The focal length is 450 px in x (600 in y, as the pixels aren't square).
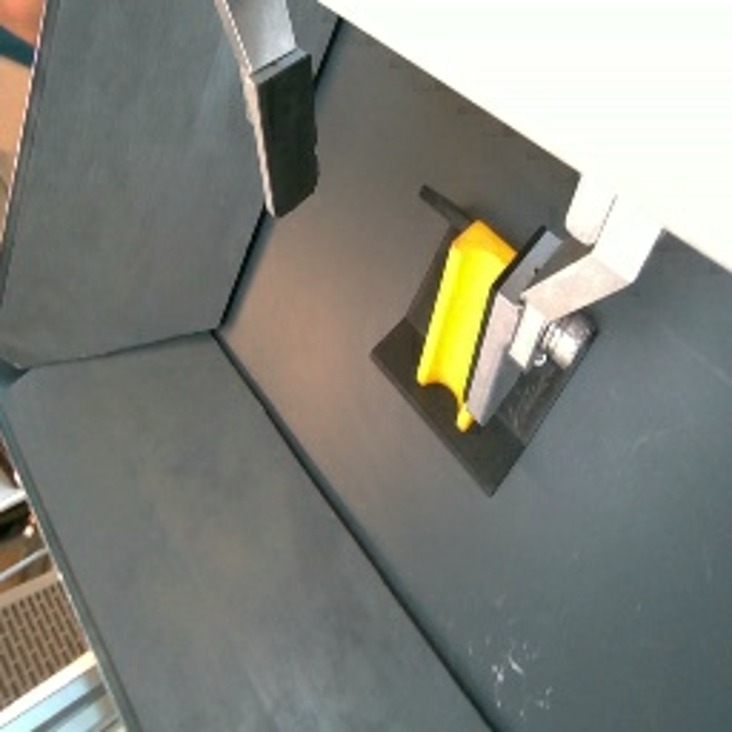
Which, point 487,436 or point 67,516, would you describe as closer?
point 487,436

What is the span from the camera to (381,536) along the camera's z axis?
394 millimetres

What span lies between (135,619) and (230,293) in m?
0.240

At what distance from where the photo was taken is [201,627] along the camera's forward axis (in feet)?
1.218

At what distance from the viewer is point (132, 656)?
364mm

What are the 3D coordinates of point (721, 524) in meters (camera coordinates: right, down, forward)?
(0.221, 0.073, 0.269)

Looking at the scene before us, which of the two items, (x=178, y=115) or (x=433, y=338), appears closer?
(x=433, y=338)

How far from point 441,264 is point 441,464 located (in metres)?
0.120

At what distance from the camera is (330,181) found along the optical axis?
402 mm

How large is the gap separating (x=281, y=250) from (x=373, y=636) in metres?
0.275

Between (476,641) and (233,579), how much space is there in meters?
0.207

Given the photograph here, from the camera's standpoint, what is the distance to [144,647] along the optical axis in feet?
1.203

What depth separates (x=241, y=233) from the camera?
437 millimetres

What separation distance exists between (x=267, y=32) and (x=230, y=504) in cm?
33.7

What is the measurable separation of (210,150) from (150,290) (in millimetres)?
127

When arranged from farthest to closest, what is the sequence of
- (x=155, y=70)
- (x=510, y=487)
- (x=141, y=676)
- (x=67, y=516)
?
(x=67, y=516), (x=155, y=70), (x=141, y=676), (x=510, y=487)

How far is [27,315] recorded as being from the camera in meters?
0.454

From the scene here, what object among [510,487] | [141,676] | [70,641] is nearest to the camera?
[510,487]

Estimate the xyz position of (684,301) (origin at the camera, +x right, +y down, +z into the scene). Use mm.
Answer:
(202, -30, 273)

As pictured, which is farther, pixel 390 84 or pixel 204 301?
pixel 204 301

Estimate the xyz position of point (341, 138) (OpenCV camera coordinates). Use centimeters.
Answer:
(-1.4, -15.1, 39.3)

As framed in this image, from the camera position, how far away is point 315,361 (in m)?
0.421

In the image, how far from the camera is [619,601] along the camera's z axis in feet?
0.982
